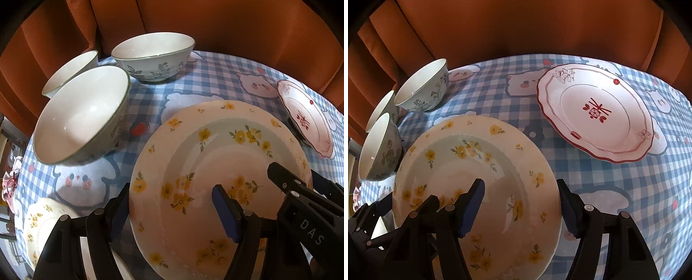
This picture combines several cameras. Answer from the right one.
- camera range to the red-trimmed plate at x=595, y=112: 16cm
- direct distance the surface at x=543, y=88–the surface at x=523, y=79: 8cm
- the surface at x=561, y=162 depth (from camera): 14cm
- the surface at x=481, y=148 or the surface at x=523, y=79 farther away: the surface at x=523, y=79
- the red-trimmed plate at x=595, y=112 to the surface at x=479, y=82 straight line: 22cm
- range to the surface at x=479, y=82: 23cm
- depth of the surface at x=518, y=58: 25cm
